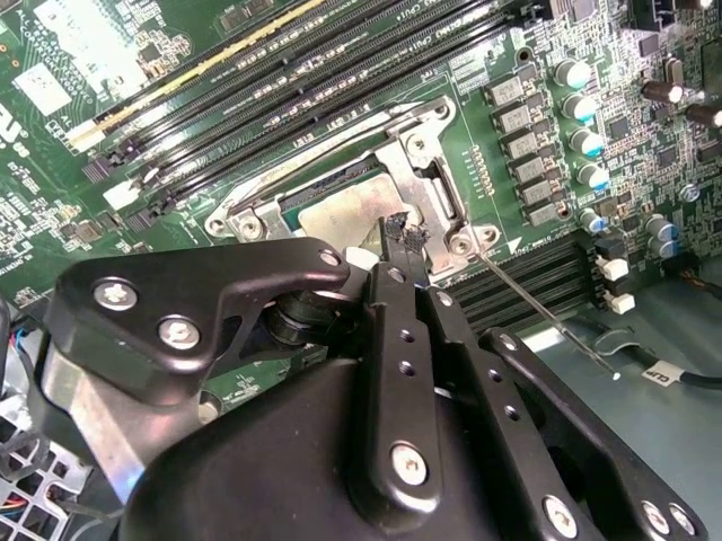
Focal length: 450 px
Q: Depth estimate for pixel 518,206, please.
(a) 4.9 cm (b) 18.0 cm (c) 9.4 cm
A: (b) 18.0 cm
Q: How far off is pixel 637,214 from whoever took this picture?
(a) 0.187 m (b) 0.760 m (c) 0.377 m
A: (a) 0.187 m
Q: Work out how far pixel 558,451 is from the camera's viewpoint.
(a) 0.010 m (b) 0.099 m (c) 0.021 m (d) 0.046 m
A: (b) 0.099 m
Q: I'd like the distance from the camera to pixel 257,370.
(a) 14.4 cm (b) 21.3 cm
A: (b) 21.3 cm
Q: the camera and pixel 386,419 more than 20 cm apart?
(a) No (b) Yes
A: (a) No
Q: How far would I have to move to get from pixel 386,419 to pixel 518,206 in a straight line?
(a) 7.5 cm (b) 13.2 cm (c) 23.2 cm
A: (b) 13.2 cm
